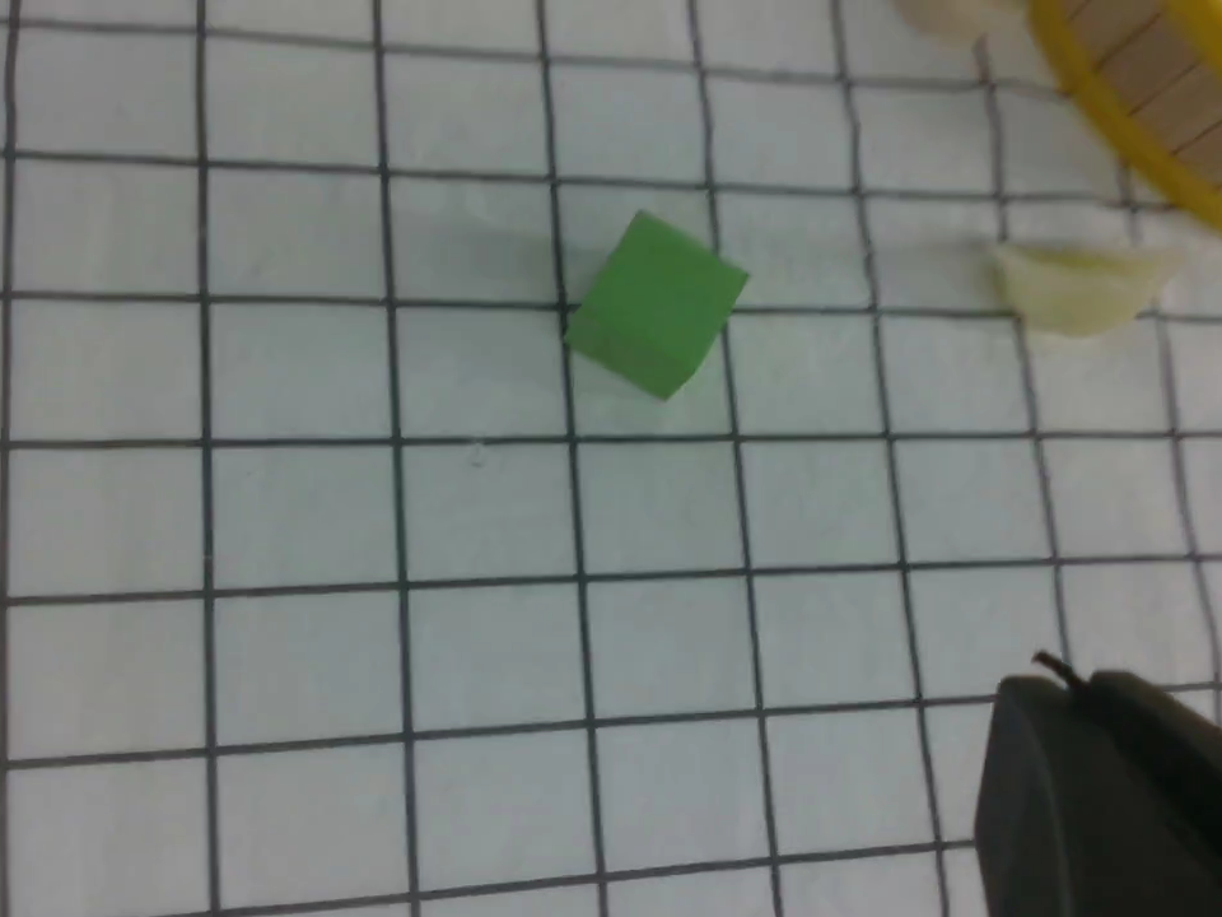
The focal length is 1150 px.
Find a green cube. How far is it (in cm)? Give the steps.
Pixel: (649, 320)
Edge pixels: (616, 373), (697, 241)
Span in pixels = sqrt((697 - 616)**2 + (373 - 241)**2) = 155 px
Real span ~ 4.4 cm
Depth = focal length * real span / span in pixels = 1150 * 4.4 / 155 = 32.6 cm
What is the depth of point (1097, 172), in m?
0.403
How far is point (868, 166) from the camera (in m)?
0.386
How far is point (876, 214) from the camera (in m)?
0.381
